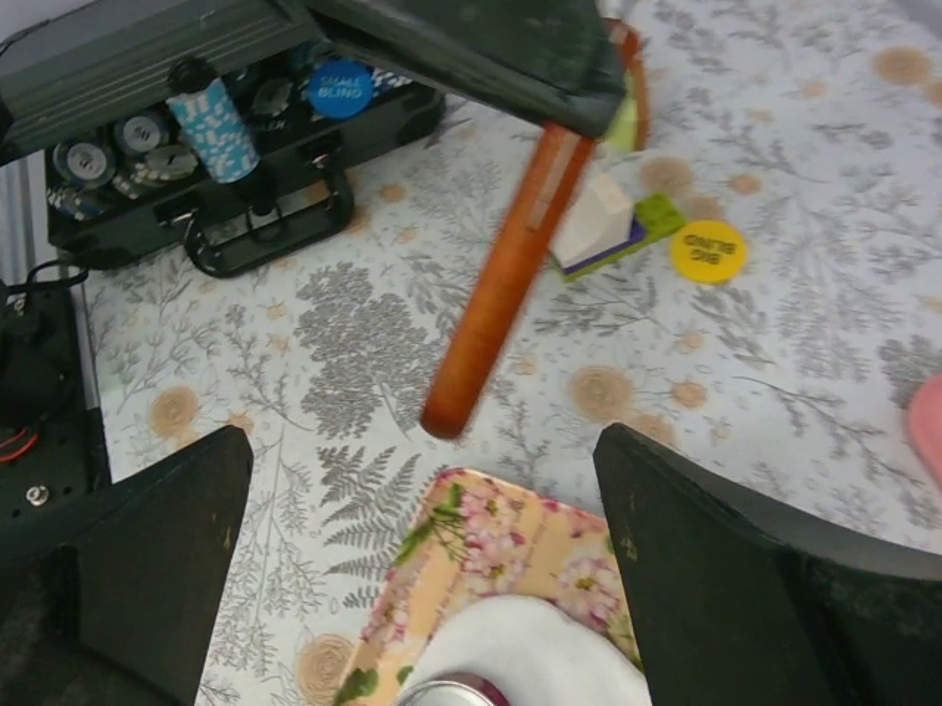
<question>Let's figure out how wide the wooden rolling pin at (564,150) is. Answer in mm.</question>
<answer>13</answer>
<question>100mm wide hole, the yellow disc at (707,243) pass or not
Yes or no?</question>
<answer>yes</answer>
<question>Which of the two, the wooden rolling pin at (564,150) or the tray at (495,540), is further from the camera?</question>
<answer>tray</answer>
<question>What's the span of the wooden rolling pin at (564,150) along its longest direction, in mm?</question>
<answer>84</answer>
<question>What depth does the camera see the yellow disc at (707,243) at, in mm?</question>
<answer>439</answer>
